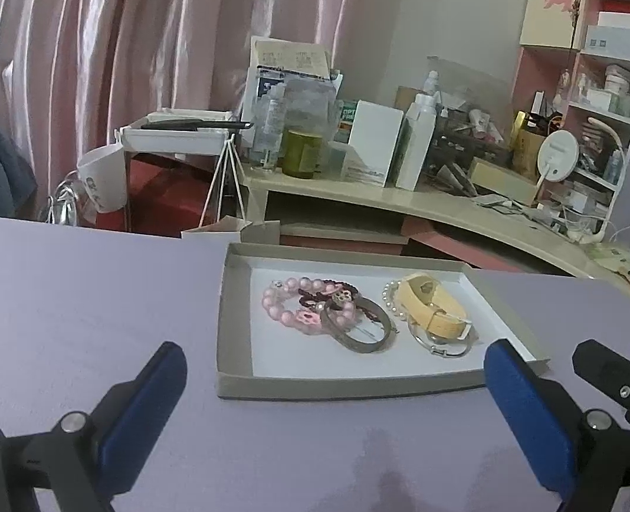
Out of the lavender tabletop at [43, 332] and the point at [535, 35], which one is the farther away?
Comparing the lavender tabletop at [43, 332] with the point at [535, 35], the object at greater depth is the point at [535, 35].
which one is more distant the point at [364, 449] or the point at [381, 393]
When the point at [364, 449] and the point at [381, 393] are compared by camera distance, the farther is the point at [381, 393].
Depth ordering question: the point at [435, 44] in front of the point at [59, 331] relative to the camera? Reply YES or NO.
NO
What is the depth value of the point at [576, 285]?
The point at [576, 285] sits 519 mm from the camera.
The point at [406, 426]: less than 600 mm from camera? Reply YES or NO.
YES
